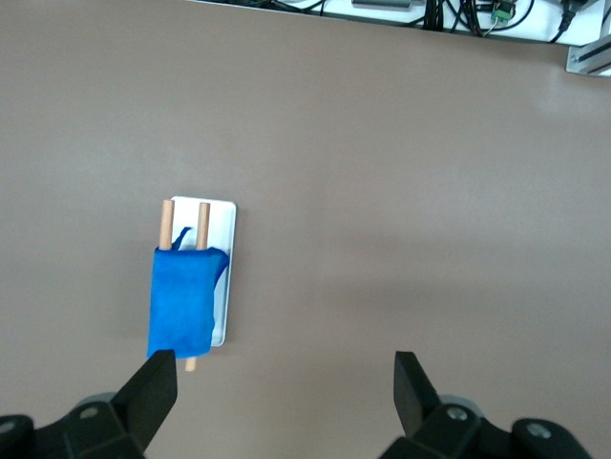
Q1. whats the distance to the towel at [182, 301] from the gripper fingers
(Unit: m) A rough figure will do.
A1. Approximately 0.37 m.

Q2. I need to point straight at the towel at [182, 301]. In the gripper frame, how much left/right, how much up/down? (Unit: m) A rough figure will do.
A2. 0.16 m to the left, 0.06 m down.

